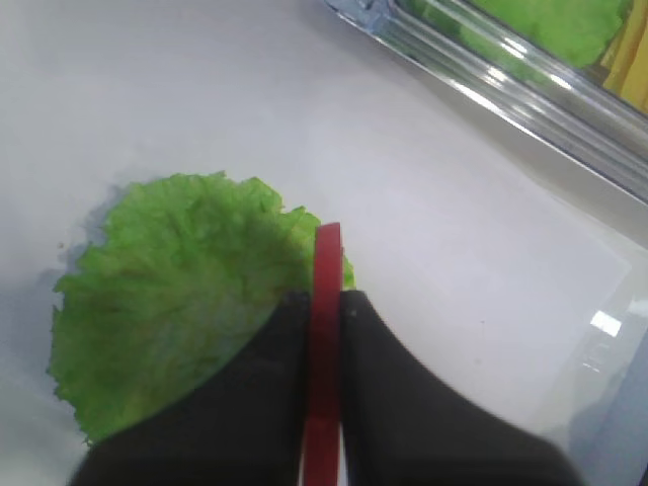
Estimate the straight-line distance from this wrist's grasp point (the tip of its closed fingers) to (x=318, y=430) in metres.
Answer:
0.02

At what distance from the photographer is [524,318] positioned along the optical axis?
23.8cm

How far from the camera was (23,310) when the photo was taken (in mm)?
195

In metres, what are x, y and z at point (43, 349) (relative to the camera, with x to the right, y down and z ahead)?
(-0.112, 0.048, 0.197)

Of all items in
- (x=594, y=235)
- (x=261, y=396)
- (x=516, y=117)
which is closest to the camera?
(x=261, y=396)

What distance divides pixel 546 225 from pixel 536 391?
0.263ft

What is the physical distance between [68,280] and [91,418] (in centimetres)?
5.2

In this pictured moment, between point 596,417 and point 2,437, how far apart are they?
0.873ft

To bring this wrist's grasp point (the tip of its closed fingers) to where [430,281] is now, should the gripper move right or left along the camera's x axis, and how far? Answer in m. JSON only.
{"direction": "right", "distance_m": 0.048}

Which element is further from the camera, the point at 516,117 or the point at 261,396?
the point at 516,117

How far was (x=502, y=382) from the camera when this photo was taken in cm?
23.7

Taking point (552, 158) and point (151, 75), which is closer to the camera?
point (151, 75)

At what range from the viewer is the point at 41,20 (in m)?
0.19

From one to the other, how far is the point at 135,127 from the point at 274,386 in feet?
0.52

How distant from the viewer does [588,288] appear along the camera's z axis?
0.24 meters

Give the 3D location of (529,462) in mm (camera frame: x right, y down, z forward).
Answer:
(21, 24, 51)

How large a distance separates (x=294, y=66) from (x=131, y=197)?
0.09 metres

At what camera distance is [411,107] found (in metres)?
0.22

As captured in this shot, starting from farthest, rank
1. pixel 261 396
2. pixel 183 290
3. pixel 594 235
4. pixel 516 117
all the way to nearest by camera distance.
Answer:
pixel 594 235
pixel 516 117
pixel 183 290
pixel 261 396

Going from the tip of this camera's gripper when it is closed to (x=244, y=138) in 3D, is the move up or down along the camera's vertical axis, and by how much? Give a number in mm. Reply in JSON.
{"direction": "up", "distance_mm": 63}

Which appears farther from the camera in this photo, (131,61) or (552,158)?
(552,158)

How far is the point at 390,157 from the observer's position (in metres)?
0.22

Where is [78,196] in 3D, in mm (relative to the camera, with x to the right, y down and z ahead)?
(-99, -12, 198)

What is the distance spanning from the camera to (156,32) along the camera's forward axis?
20.1 cm

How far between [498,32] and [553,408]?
0.578 feet

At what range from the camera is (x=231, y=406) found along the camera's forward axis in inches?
2.68

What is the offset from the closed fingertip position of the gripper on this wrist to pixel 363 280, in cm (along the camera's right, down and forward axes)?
(1.7, -0.1, 9.9)
